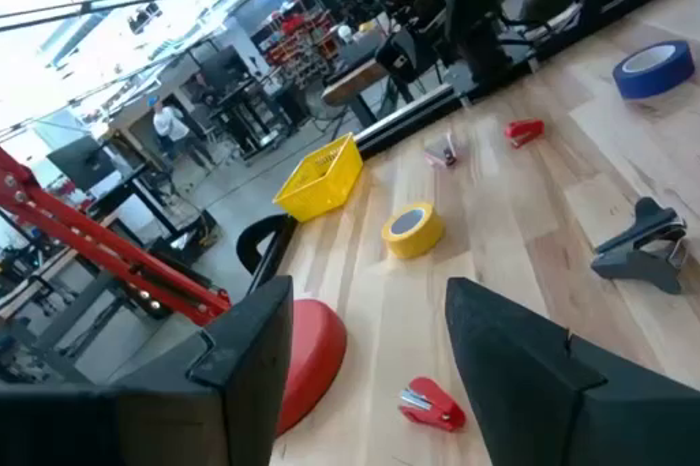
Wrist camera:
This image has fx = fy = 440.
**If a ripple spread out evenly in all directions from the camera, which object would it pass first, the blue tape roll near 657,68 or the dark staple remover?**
the dark staple remover

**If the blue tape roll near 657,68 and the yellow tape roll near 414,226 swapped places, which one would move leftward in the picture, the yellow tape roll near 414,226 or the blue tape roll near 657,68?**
the blue tape roll

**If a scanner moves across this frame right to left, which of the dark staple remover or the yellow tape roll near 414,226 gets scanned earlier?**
the dark staple remover

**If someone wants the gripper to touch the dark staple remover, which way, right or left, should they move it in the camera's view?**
right

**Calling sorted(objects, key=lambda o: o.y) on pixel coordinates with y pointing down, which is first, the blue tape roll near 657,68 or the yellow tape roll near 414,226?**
the blue tape roll

